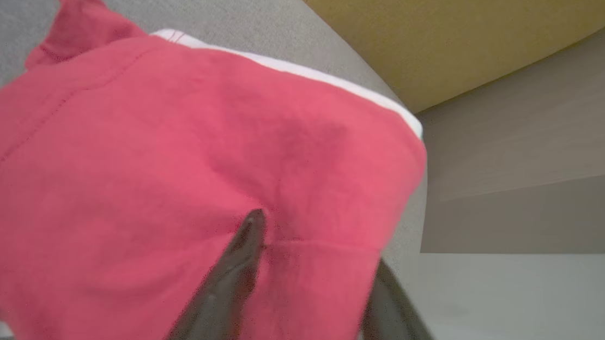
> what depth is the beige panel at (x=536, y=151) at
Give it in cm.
About 33.5 cm.
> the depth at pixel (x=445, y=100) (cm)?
About 44.6 cm.
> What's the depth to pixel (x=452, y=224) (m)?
About 0.408 m.
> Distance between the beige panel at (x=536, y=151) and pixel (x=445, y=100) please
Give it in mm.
About 154 mm.
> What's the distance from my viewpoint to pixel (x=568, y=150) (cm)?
About 30.8 cm.
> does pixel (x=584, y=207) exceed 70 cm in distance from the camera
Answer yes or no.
No.
